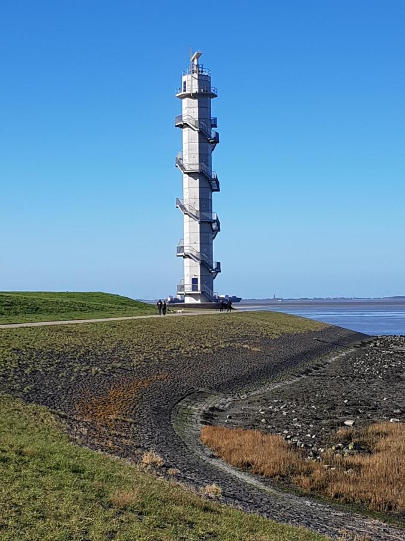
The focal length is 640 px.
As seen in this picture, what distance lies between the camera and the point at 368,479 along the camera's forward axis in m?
14.2

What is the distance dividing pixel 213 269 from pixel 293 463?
56.9 m

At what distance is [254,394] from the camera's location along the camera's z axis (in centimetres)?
2930

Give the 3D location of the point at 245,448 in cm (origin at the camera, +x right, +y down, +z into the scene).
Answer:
(115, 481, 1725)

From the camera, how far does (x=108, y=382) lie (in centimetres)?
2578

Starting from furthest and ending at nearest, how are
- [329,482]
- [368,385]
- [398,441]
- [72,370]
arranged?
[368,385] → [72,370] → [398,441] → [329,482]

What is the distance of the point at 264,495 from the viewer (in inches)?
520

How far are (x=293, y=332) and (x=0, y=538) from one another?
4855 cm

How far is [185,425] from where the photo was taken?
838 inches

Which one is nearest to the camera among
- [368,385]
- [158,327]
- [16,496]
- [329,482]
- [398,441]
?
[16,496]

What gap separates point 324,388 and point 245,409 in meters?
7.15

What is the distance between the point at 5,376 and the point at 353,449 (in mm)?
12559

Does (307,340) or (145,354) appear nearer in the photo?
(145,354)

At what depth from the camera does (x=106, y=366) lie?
1121 inches

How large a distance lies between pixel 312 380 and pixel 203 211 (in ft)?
129

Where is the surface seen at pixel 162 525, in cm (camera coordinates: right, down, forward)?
(-59, 381, 957)

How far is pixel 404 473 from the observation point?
14.4 metres

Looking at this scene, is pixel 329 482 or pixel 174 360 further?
pixel 174 360

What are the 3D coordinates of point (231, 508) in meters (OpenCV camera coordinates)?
(0.51, 4.19, 11.27)

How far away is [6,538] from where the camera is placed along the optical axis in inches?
325

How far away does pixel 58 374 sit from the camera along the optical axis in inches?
993

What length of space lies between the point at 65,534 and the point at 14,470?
2.94 metres

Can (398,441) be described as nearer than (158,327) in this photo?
Yes
